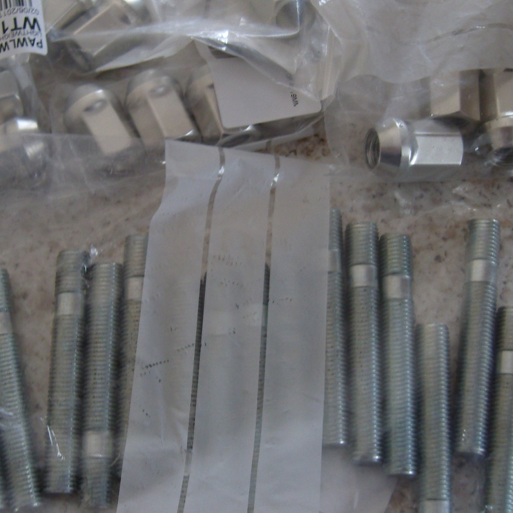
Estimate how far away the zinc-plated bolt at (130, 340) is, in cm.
29.6
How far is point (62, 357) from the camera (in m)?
0.289
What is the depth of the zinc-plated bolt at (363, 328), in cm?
29.6
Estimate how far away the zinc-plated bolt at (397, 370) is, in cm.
29.6
